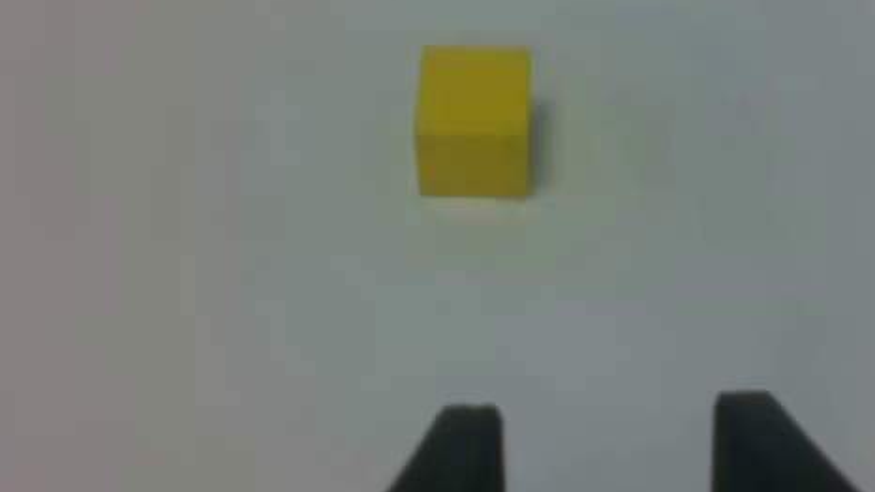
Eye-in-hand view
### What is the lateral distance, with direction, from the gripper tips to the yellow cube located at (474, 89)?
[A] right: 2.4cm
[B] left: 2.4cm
[B]

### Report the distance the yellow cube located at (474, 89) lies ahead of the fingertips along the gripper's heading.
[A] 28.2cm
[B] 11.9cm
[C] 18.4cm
[A]

